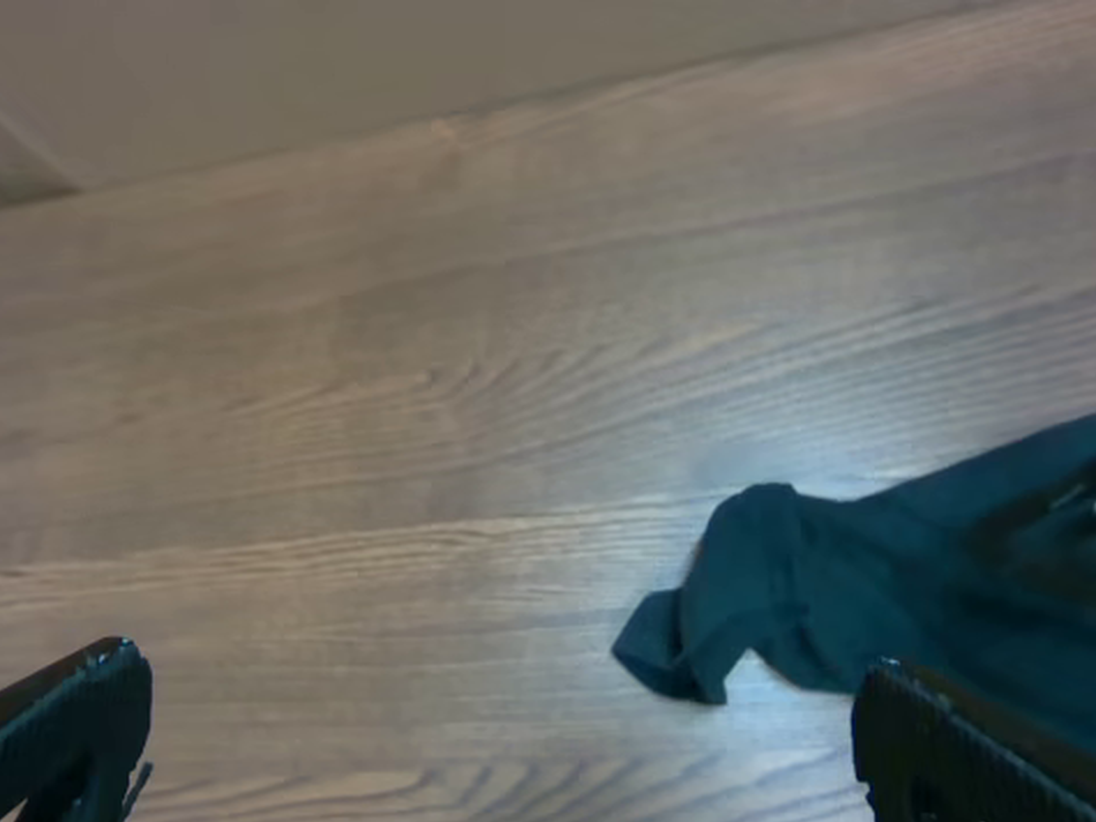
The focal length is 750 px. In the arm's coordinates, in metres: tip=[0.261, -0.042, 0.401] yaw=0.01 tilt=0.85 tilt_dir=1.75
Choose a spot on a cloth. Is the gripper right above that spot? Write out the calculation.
Cloth: pixel (912, 573)
Going straight down, the gripper lands at: (620, 712)
Gap right in the picture ≈ 0.182 m
Gap up in the picture ≈ 0.081 m
Picture right, in the arm's axes = (cos(yaw), sin(yaw)) = (cos(0.01), sin(0.01)) = (1.000, 0.010)
Picture up, in the arm's axes = (-sin(yaw), cos(yaw)) = (-0.010, 1.000)
Move = gap right * picture right + gap up * picture up = 0.182 * (1.000, 0.010) + 0.081 * (-0.010, 1.000) = (0.181, 0.083) m
New position = tip + move = (0.261, -0.042) + (0.181, 0.083) = (0.442, 0.041) m
Length of the move = sqrt(0.181^2 + 0.083^2) = 0.199 m
Lined up (within 0.02 m)? 0.199 >= 0.02, so no
